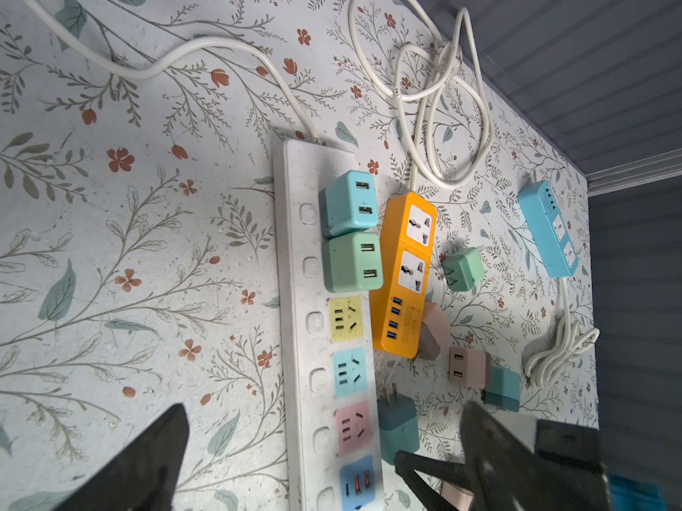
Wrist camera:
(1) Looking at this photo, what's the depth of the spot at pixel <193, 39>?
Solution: Approximately 22.8 cm
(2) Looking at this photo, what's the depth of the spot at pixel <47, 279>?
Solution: Approximately 16.3 cm
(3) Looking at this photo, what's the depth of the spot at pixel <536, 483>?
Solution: Approximately 6.6 cm
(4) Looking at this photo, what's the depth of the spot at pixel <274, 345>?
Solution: Approximately 24.0 cm
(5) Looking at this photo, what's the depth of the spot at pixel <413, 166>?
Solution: Approximately 35.3 cm
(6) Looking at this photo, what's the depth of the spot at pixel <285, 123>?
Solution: Approximately 27.0 cm
